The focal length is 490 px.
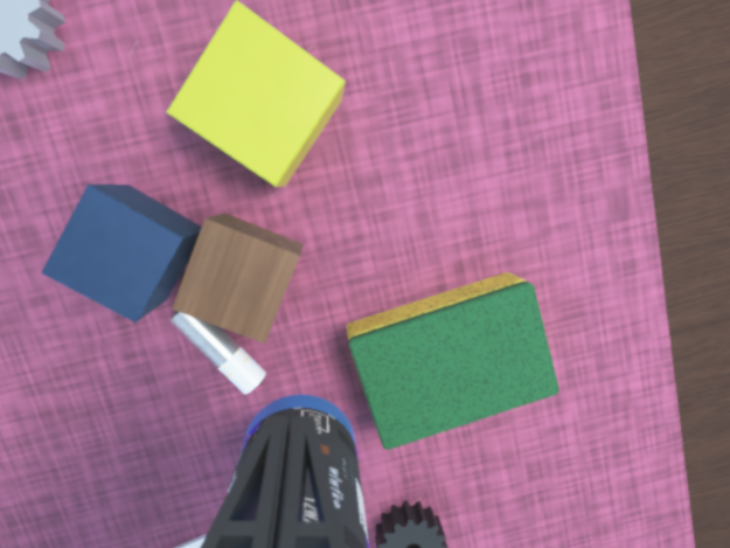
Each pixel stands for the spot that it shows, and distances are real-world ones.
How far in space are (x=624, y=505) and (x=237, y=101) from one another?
291 mm

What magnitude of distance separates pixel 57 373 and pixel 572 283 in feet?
0.852

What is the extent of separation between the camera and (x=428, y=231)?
240 mm

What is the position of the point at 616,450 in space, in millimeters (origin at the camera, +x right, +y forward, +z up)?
(139, 270, -97)

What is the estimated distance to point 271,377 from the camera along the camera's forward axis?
246mm

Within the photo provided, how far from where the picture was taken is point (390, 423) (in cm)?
22.4

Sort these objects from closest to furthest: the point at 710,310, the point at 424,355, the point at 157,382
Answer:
the point at 424,355, the point at 157,382, the point at 710,310

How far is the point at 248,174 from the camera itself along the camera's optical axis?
22.8 centimetres

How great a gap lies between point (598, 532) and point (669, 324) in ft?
3.124

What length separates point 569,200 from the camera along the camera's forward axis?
0.243m

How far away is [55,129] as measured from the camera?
0.218 m

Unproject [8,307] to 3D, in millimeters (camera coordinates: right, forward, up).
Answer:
(-167, 230, -16)

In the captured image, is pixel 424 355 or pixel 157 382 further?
pixel 157 382

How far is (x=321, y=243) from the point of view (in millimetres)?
236

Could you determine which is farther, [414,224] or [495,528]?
[495,528]

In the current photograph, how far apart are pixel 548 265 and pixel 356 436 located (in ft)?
0.433

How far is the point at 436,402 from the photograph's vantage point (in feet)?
0.735
